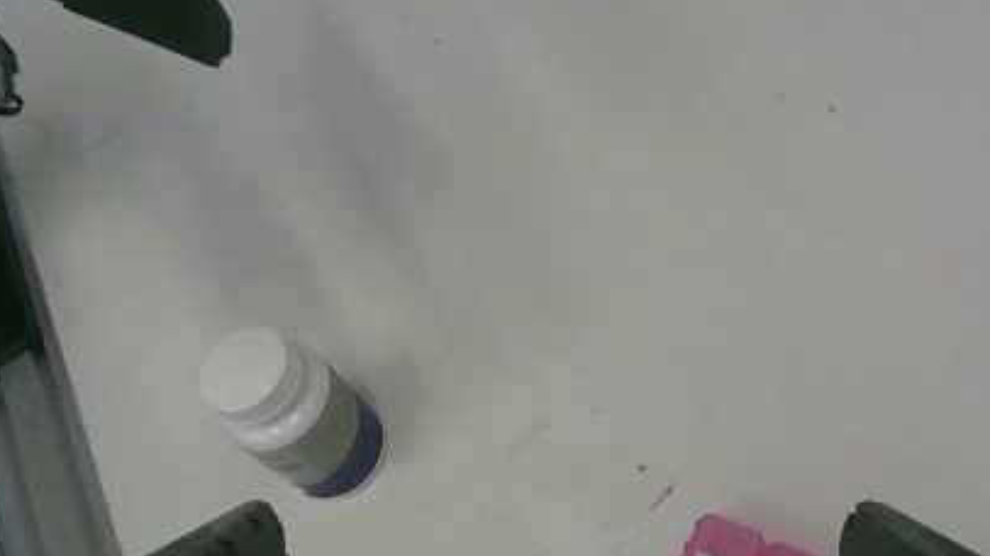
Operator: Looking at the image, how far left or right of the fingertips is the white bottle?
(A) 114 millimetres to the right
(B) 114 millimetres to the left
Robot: B
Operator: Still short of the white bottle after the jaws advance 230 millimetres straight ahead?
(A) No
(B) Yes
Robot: A
